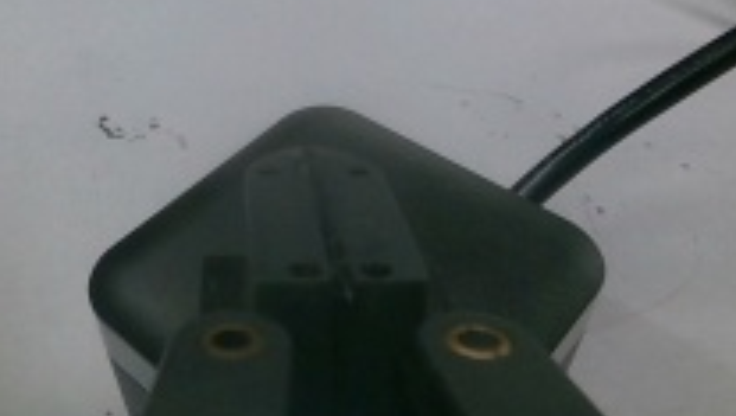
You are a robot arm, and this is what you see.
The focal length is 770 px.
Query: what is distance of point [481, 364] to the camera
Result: ~7.0 cm.
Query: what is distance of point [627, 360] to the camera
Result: ~17.6 cm.
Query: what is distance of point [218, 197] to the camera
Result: ~10.7 cm.
